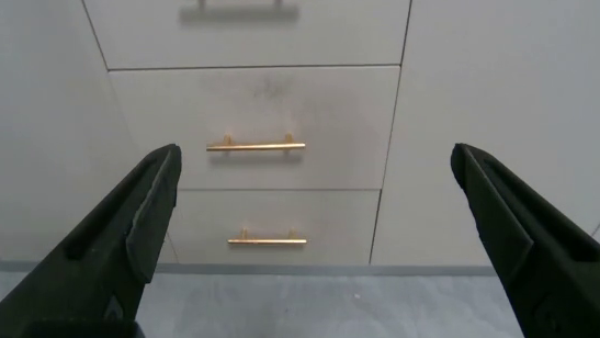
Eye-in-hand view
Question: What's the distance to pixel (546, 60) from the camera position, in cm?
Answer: about 48.5 centimeters

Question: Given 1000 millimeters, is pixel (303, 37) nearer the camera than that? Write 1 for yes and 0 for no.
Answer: 1

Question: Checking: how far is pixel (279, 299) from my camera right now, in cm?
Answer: about 78.4 centimeters

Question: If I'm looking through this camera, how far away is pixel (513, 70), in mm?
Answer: about 495 millimeters

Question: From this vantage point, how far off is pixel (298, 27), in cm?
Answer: about 45.6 centimeters

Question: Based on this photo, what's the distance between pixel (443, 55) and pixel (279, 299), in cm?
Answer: about 58.0 centimeters

